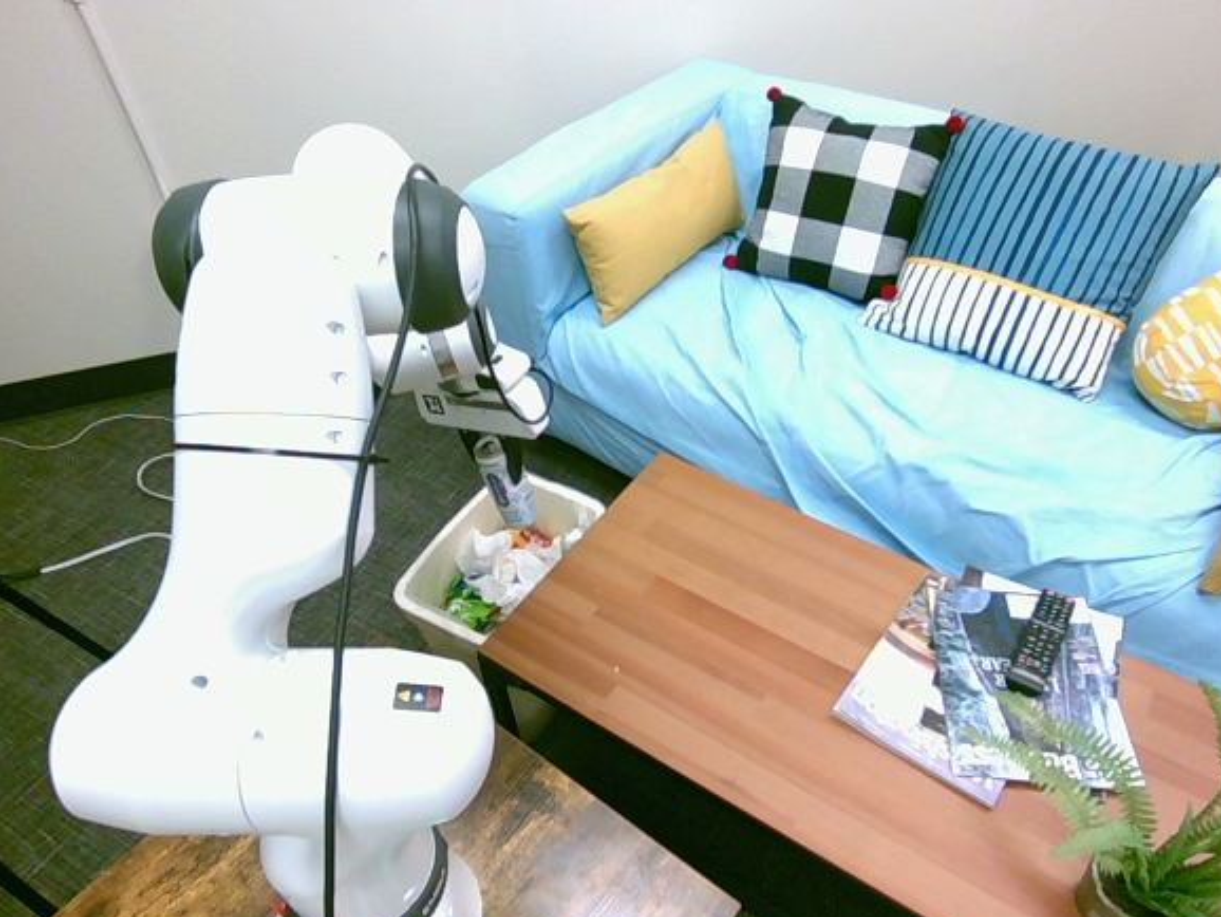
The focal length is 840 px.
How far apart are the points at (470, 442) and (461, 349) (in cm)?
25.9
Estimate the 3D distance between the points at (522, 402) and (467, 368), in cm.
11.7
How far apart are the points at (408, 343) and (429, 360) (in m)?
0.029
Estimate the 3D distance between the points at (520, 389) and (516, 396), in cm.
1.2
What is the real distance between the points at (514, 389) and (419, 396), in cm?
17.2
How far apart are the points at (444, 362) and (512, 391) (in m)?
0.131
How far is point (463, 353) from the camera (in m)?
0.952
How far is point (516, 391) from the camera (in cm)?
107.1
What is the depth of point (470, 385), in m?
1.070
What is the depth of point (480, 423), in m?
1.140
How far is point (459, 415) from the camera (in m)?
1.149
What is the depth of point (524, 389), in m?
1.080
